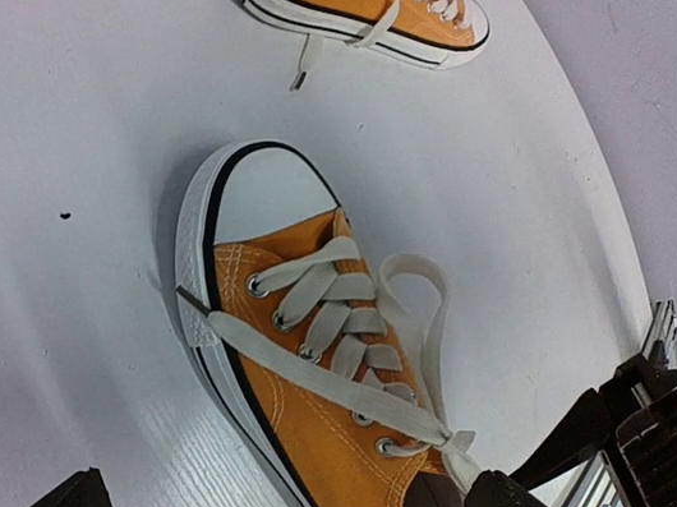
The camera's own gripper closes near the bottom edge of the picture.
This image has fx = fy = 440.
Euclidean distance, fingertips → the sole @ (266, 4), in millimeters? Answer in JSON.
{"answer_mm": 261}
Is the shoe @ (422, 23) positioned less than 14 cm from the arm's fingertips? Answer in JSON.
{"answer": false}
